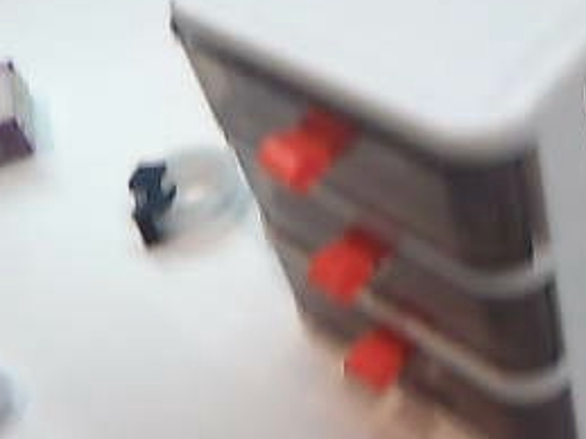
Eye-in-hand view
Query: Which one is closer up, the spot at (132, 195) or the spot at (46, 64)?
A. the spot at (132, 195)
B. the spot at (46, 64)
Result: A
Query: Which one is closer up, the spot at (152, 48) or the spot at (507, 116)?
A. the spot at (152, 48)
B. the spot at (507, 116)
Result: B
Query: Which one is closer up, the spot at (367, 159) or the spot at (12, 175)?
A. the spot at (12, 175)
B. the spot at (367, 159)
Result: B
Query: Camera distance of the spot at (116, 236)?
A. 18.9in
B. 33.1in
Result: A
